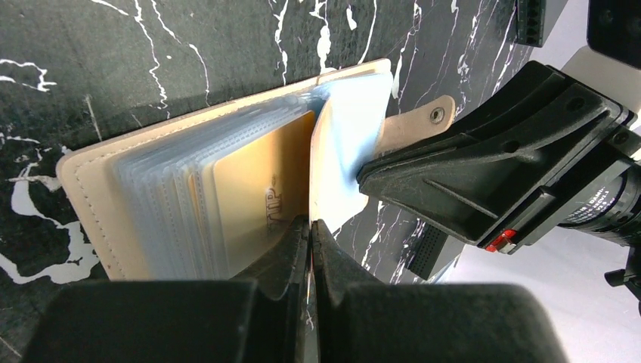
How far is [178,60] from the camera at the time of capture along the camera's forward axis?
0.325ft

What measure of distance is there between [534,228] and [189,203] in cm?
18.7

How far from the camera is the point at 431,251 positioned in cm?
41.3

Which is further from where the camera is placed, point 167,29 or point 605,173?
point 605,173

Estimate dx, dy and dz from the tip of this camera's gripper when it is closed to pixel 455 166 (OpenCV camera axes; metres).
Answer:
(0.078, -0.027, 0.026)

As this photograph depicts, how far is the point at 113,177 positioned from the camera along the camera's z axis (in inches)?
3.72

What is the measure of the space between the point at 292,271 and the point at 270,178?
2.02 inches

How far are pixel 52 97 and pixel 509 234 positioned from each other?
21.9cm

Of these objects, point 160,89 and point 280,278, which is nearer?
point 280,278

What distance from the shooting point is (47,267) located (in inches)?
3.78

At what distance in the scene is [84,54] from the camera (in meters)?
0.081

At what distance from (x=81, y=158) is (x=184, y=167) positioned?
0.026 meters

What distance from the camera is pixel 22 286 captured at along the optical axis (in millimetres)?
93

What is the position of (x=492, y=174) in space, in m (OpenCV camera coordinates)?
(0.098, -0.006, 0.178)

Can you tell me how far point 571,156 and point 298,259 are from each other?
15.3 cm

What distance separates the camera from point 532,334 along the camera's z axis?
0.031 meters

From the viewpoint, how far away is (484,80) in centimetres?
32.7

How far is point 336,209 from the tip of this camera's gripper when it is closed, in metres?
0.049

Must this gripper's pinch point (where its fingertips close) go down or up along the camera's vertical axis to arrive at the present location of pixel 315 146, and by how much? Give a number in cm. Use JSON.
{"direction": "up", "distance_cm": 3.5}

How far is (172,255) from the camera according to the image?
10.9 cm

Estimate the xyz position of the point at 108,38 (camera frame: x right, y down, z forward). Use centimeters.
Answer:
(-5.3, -3.8, 8.4)

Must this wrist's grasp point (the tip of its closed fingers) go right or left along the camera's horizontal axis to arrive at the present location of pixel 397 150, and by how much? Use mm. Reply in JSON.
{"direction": "right", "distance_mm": 52}

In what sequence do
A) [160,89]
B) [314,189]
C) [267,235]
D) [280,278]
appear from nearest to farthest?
[280,278], [160,89], [267,235], [314,189]

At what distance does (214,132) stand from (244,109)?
0.019 metres

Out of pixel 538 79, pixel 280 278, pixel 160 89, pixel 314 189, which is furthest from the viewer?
pixel 538 79

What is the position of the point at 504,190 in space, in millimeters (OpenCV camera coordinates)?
(105, 3, 180)

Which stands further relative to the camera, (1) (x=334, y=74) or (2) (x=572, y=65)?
(2) (x=572, y=65)
